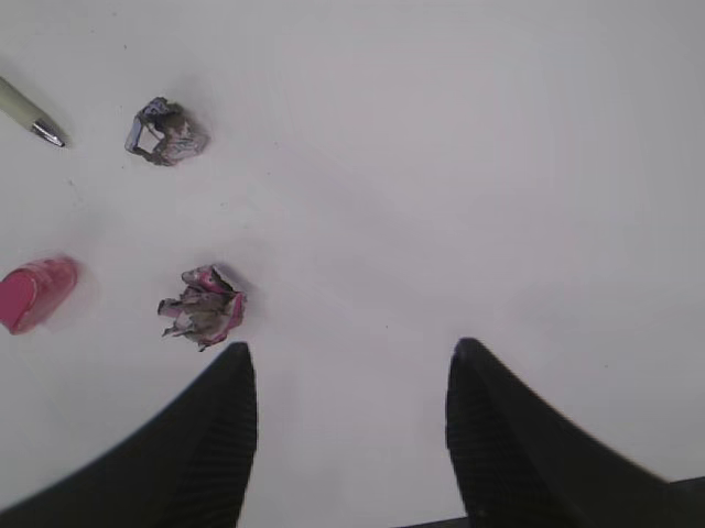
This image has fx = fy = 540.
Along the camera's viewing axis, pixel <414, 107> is 29cm out.
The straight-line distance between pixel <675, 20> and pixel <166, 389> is 34cm.
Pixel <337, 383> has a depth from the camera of 30cm.
